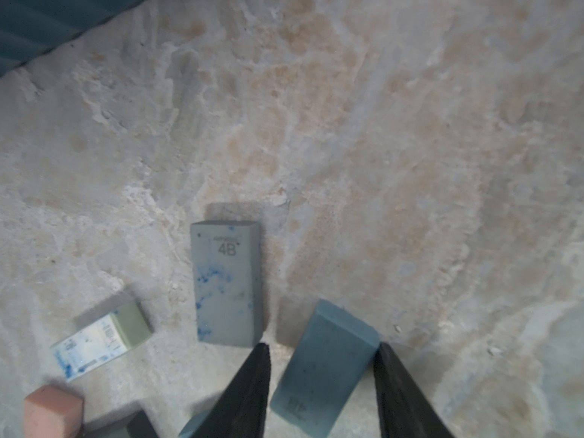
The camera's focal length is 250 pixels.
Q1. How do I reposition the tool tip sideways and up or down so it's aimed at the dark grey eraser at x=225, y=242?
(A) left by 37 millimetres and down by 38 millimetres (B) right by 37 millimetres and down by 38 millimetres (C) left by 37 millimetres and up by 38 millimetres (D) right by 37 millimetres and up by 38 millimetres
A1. (C)

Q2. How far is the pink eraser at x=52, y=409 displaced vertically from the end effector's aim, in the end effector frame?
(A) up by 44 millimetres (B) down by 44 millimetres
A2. (B)

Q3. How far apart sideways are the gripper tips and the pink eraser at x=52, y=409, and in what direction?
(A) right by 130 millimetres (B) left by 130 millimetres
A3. (B)

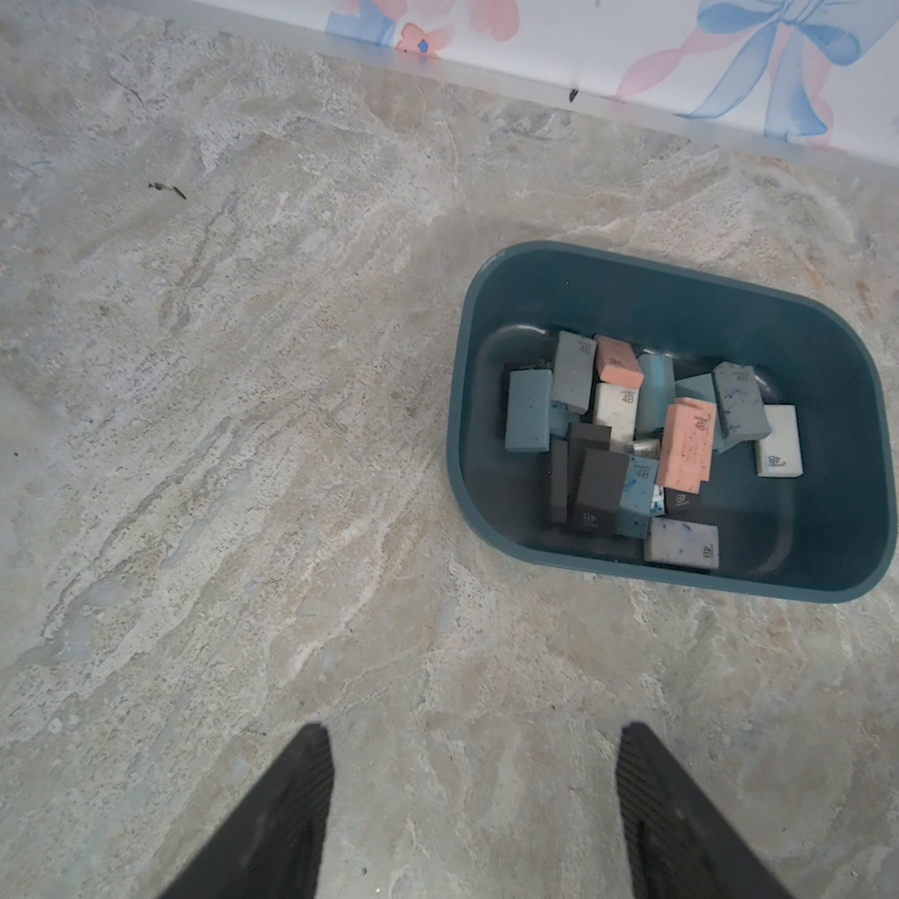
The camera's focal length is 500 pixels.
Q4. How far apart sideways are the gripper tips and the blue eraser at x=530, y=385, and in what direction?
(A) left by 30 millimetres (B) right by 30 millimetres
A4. (B)

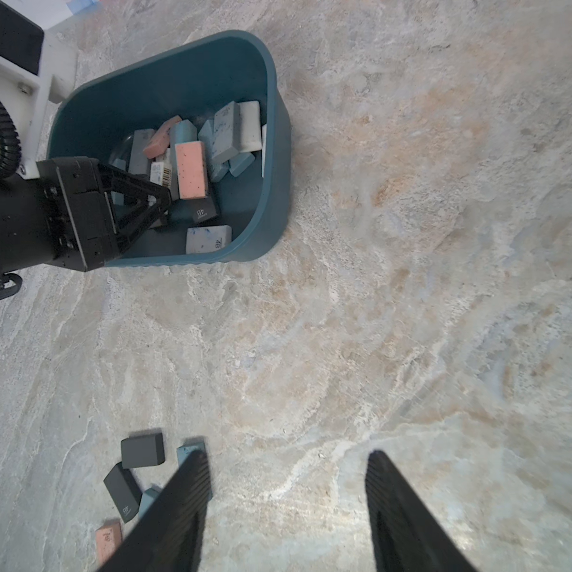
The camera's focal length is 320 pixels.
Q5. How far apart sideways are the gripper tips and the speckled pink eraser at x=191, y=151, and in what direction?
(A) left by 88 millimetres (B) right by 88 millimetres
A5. (A)

